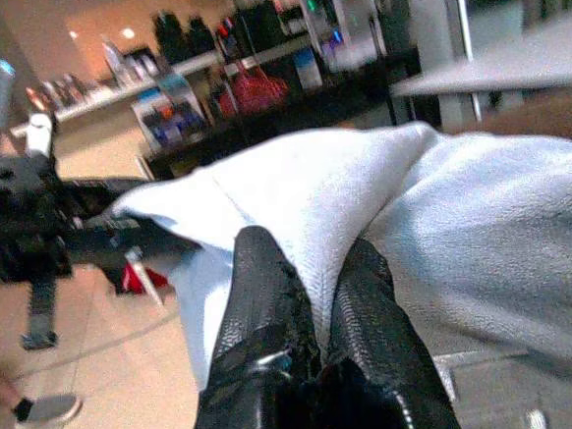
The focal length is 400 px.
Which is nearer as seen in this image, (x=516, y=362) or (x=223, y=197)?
(x=516, y=362)

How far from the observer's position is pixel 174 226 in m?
0.138

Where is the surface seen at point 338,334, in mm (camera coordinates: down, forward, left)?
(19, 64, -8)

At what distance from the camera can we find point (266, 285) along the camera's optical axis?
2.61 inches

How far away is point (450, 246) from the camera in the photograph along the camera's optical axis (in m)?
0.093

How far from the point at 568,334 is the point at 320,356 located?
2.39 inches

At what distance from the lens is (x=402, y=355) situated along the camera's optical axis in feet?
0.194

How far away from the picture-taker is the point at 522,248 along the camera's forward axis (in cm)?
8.7

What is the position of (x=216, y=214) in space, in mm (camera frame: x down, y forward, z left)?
(0, 119, 21)

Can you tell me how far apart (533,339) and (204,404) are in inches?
2.89

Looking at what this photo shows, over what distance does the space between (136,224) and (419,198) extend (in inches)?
4.63

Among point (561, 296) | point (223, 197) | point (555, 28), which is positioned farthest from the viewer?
point (555, 28)

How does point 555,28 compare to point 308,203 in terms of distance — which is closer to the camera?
point 308,203

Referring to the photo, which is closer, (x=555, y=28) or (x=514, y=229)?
(x=514, y=229)

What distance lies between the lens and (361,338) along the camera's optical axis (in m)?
0.061

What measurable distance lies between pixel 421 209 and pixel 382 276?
3.3 cm

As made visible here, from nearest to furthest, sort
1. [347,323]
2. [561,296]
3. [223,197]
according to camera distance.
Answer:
[347,323]
[561,296]
[223,197]

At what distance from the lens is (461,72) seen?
37.20 inches

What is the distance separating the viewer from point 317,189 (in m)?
0.088

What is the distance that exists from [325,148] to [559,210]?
5.8cm

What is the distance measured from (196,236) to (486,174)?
8.3cm

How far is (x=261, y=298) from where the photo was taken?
64mm

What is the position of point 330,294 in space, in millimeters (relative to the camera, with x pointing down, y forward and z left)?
(14, 69, -8)
